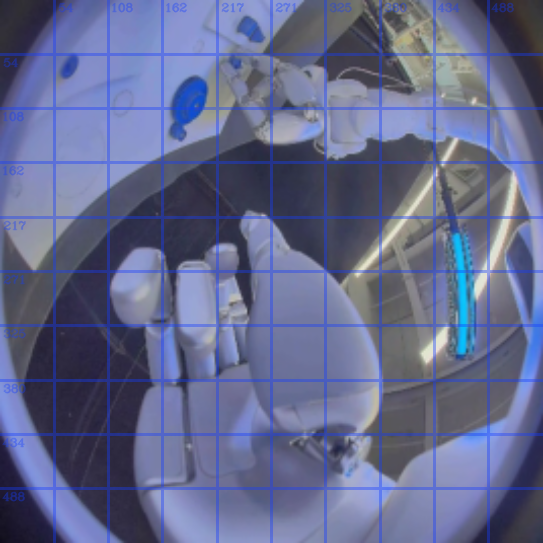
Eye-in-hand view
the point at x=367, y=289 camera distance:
2453 millimetres.
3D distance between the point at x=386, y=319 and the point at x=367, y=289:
590 millimetres.
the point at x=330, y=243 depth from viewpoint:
970 millimetres.
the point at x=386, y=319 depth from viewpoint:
2205 millimetres.
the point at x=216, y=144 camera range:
327 millimetres.
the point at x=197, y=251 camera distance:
726 millimetres.
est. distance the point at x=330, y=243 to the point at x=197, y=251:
823 millimetres.
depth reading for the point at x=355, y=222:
869 millimetres.
